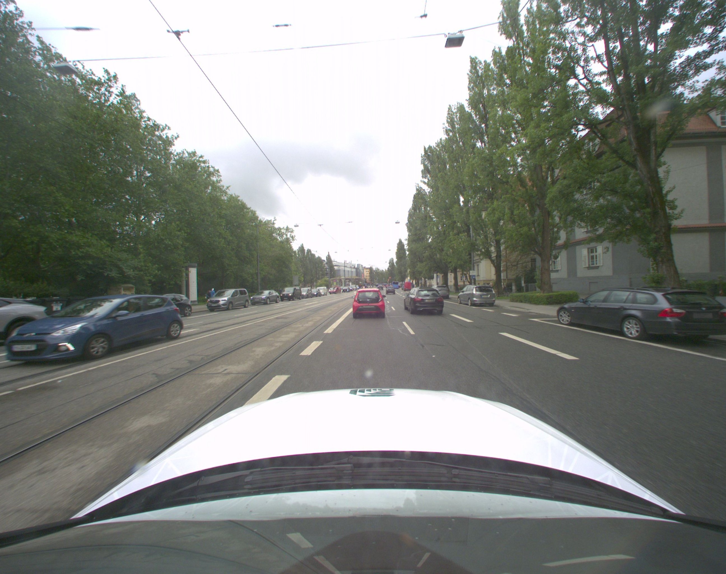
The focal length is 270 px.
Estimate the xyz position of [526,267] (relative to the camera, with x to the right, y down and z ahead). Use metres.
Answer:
(25.12, -2.77, 43.20)

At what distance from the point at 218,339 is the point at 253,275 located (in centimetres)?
3708

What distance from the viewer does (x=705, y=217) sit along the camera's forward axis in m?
20.4

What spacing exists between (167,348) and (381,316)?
8.79m

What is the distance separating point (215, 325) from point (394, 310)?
391 inches

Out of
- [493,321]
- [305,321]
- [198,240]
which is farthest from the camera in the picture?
[198,240]

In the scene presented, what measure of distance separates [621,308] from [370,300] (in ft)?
29.1

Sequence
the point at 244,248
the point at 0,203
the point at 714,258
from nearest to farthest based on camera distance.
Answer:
the point at 0,203 → the point at 714,258 → the point at 244,248

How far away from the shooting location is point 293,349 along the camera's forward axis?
6.70m

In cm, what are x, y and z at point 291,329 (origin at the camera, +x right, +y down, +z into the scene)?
(-282, 161, 1006)

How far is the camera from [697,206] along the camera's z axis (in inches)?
805

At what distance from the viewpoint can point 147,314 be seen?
786 centimetres

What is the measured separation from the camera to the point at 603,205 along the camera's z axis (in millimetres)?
13150

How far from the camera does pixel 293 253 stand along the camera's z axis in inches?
2832

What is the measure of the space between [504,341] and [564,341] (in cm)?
160

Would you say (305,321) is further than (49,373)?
Yes

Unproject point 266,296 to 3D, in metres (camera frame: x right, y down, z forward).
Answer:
(-11.07, 1.24, 29.59)

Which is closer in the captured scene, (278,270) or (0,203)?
(0,203)

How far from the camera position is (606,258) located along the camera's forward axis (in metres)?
23.1

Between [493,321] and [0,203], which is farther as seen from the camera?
[0,203]

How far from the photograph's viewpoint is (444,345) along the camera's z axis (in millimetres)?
6949

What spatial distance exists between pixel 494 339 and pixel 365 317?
6863 millimetres

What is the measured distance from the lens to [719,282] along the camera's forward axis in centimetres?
1735
